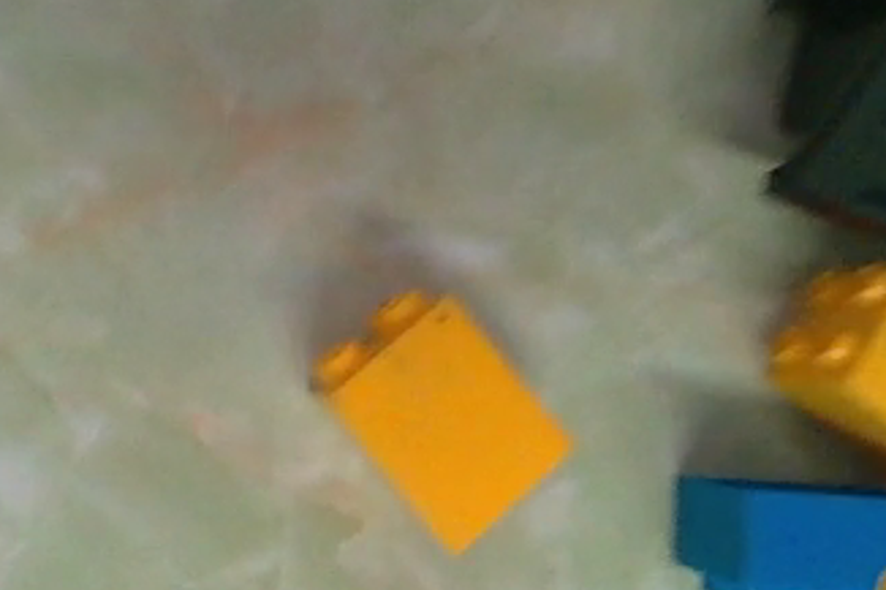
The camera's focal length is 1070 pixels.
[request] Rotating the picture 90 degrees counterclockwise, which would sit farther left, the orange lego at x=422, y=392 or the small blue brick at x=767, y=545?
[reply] The orange lego
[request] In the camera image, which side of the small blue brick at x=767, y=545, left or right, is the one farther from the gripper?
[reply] Right
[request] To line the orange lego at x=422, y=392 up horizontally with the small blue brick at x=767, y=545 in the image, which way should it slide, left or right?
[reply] Right
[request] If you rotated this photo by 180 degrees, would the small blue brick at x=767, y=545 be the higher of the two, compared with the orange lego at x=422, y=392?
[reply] Yes
